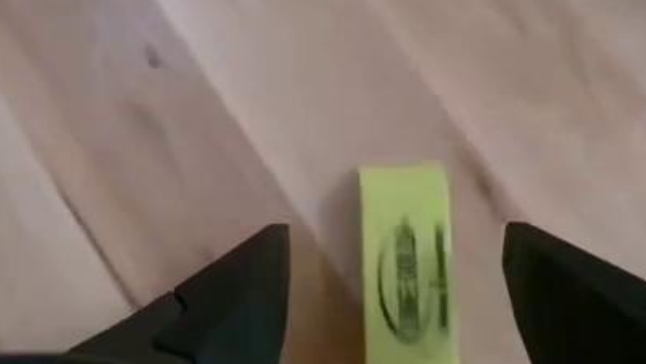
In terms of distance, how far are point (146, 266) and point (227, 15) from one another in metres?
0.063

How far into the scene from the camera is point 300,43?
0.129 meters

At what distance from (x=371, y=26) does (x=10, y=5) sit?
9.0 centimetres

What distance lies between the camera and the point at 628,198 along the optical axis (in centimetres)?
12.2

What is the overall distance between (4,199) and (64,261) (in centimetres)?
2.1

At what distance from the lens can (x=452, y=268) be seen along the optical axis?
12.2 cm

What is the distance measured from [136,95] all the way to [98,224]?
0.032 meters

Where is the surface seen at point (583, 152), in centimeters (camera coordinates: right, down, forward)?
(6.3, -0.7, 12.4)

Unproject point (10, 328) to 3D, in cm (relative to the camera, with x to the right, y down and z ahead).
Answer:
(-7.0, 3.3, 12.4)

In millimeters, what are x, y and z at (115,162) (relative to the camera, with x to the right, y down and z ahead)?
(-49, -5, 127)

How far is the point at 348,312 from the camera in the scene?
122 millimetres

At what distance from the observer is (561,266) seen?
82mm

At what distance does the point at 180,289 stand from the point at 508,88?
0.091 metres

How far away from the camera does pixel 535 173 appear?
0.406 feet

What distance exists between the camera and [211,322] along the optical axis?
0.217 feet

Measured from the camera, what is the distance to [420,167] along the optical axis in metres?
0.122

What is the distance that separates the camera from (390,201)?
119mm
